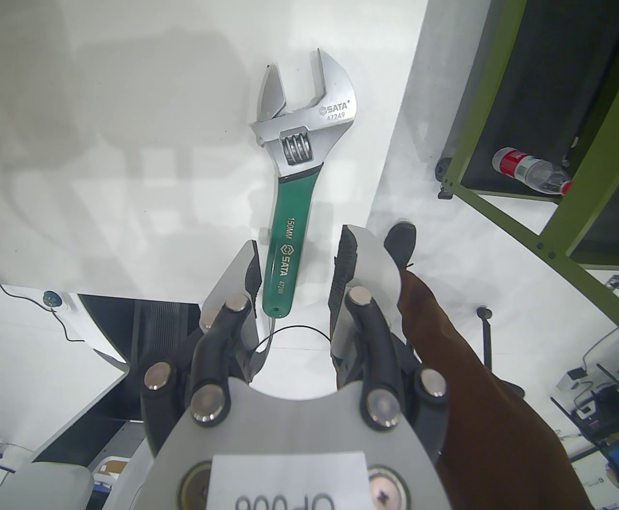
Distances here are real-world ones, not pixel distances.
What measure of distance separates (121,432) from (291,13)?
2.857 ft

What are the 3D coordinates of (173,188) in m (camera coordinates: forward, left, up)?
(0.123, 0.069, 0.031)

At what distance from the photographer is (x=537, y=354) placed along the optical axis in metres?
1.338

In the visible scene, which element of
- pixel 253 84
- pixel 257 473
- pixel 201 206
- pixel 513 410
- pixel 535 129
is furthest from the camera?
pixel 535 129

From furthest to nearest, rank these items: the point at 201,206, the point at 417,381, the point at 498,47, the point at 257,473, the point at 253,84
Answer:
1. the point at 498,47
2. the point at 201,206
3. the point at 253,84
4. the point at 417,381
5. the point at 257,473

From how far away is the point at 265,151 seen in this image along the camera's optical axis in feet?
0.367

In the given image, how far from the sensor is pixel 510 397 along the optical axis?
14.55 inches

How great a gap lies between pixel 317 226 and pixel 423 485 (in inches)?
4.37

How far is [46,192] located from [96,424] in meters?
0.663

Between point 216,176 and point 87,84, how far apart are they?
0.067 meters

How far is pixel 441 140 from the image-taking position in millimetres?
670

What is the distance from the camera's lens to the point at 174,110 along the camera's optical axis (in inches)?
4.01

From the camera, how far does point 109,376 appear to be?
1367 millimetres

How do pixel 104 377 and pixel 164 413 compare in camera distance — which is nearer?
pixel 164 413

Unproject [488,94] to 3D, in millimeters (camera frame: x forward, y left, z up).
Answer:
(490, -428, 349)

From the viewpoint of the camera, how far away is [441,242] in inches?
34.38

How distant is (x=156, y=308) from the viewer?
2.043ft

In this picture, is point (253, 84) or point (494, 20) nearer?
point (253, 84)

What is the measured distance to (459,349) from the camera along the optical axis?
0.498m

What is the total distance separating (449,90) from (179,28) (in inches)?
30.11

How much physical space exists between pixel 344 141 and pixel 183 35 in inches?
3.07

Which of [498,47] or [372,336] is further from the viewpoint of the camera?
[498,47]

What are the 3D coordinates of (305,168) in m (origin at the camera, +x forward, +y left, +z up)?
(0.109, -0.002, 0.037)
